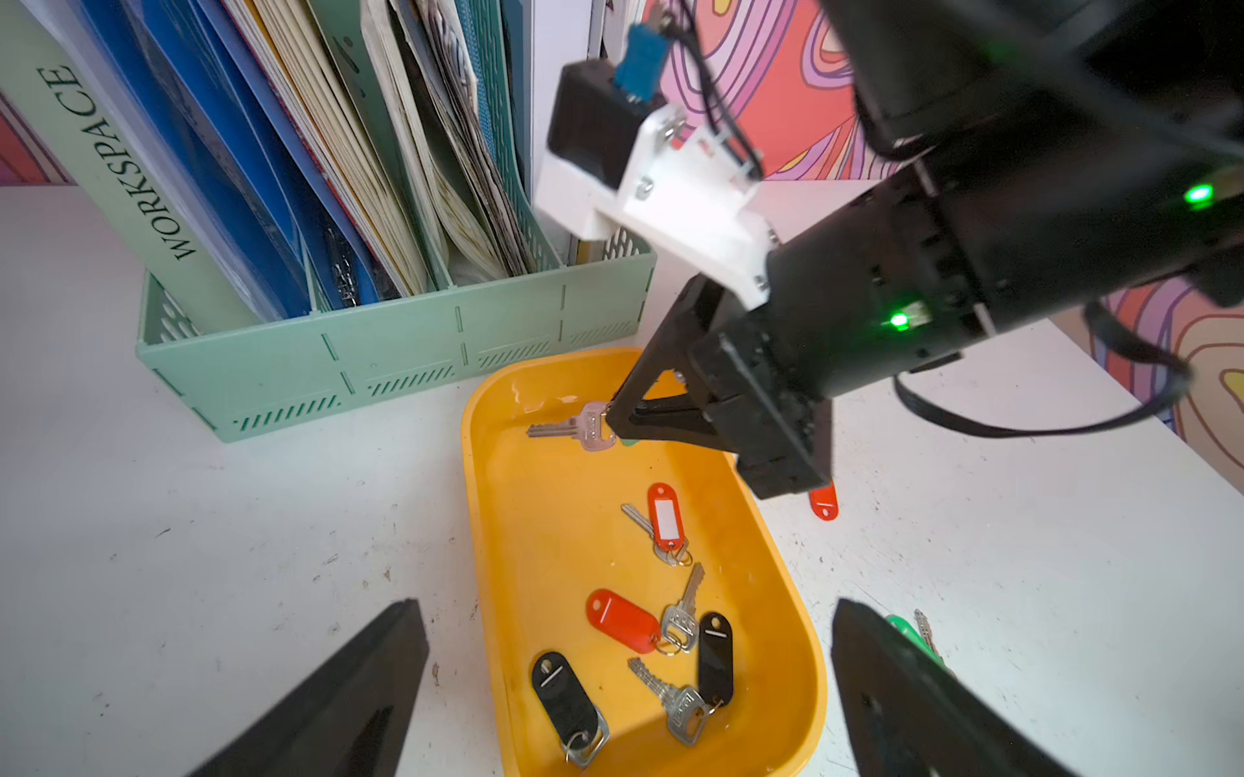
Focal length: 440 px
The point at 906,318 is 23 centimetres above the table.
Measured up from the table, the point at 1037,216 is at 26 centimetres.
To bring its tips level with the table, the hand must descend 20 centimetres.
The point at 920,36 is 28 centimetres above the table.
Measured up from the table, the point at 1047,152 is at 27 centimetres.
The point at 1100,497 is 0 centimetres above the table.
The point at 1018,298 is 24 centimetres above the table.
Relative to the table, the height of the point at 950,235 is 25 centimetres.
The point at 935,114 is 27 centimetres above the table.
